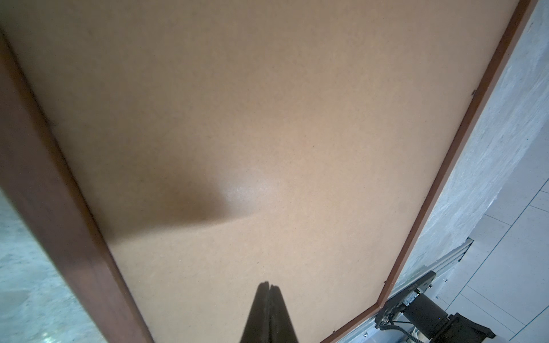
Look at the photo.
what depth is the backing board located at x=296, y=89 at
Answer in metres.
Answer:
0.094 m
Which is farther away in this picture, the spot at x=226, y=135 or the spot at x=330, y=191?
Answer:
the spot at x=330, y=191
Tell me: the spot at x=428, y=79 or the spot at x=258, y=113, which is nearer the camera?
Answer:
the spot at x=258, y=113
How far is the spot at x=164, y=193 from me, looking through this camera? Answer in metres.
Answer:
0.086 m
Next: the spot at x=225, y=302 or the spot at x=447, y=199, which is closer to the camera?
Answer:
the spot at x=225, y=302
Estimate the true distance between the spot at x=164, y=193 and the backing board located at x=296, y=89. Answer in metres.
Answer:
0.077 m
